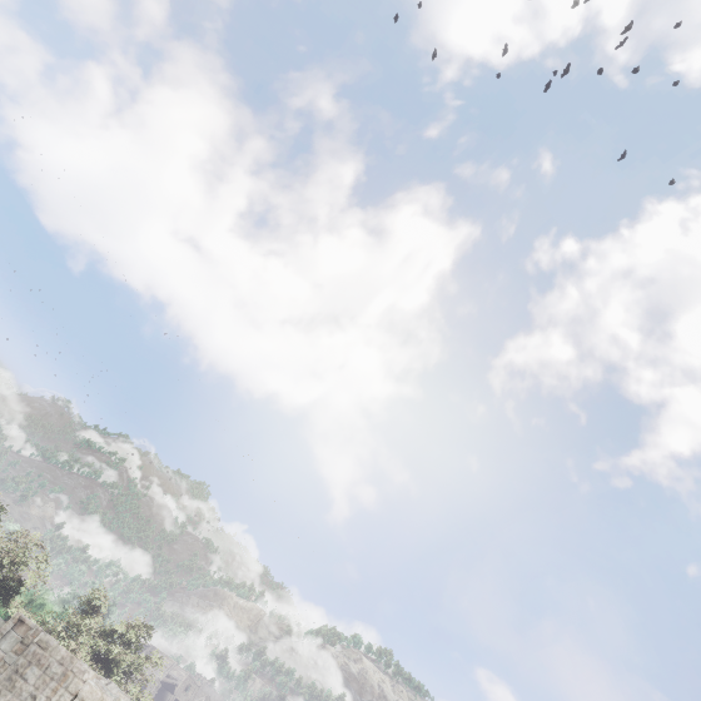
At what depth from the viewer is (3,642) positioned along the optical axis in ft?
50.2

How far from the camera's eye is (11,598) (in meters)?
22.5

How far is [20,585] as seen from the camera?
66.3ft

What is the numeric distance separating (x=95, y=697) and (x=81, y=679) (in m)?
10.1

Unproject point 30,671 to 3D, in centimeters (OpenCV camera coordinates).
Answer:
(-1282, 1290, 1542)

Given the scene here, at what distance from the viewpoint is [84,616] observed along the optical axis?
70.4 feet

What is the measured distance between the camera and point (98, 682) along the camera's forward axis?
10.0m

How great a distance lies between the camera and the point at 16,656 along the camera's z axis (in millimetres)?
15410

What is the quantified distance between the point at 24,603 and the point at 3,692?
1009 centimetres

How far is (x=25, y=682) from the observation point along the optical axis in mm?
15193

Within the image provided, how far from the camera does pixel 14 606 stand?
858 inches

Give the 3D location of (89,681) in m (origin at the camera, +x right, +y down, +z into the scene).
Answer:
(-6.19, 7.86, 9.13)

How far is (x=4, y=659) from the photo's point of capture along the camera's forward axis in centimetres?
1518

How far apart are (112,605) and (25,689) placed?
49704 mm

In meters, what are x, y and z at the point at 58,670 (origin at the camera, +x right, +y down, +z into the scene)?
(-11.95, 13.10, 15.74)
